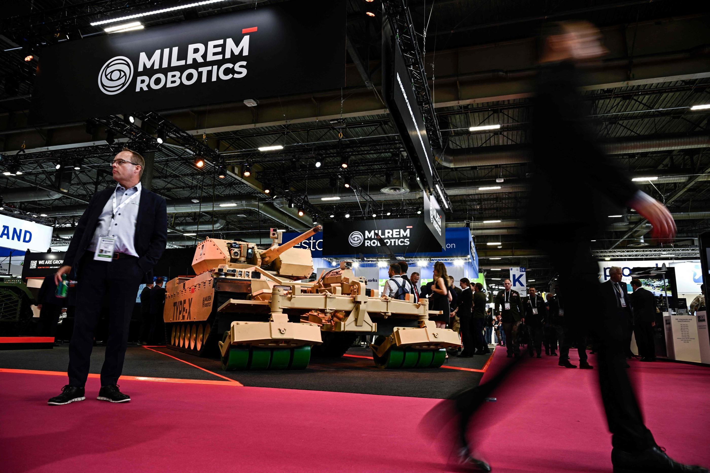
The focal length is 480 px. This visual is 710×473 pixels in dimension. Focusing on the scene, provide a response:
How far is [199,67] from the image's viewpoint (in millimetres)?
4703

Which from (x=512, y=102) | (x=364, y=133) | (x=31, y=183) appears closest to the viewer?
(x=512, y=102)

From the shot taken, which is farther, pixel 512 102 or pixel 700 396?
pixel 512 102

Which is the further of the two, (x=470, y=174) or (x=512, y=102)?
(x=470, y=174)

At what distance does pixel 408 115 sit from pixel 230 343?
3650 millimetres

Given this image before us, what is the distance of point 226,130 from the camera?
14078 mm

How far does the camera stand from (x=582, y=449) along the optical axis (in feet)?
6.88

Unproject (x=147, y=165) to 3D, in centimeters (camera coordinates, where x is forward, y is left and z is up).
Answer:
(1512, 658, 226)

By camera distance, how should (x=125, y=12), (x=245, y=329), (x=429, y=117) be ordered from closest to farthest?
1. (x=245, y=329)
2. (x=125, y=12)
3. (x=429, y=117)

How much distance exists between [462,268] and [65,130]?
1551 cm

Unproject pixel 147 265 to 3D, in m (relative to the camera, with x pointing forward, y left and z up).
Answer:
(3.18, 1.39, -0.20)

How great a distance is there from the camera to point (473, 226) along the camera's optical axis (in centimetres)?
2631

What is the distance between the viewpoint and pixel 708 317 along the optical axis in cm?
749

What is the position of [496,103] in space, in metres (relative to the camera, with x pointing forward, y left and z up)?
(14.01, -4.17, 3.93)

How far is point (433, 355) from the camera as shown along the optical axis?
7176 millimetres

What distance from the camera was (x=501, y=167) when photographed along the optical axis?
19453 mm

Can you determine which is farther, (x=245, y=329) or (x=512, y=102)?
(x=512, y=102)

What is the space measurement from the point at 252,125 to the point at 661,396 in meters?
11.9

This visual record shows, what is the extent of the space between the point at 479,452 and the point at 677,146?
1589 centimetres

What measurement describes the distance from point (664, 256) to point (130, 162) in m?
32.0

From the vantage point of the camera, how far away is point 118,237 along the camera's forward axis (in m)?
3.10

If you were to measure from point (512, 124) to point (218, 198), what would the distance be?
46.9 ft

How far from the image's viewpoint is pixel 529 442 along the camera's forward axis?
221 cm
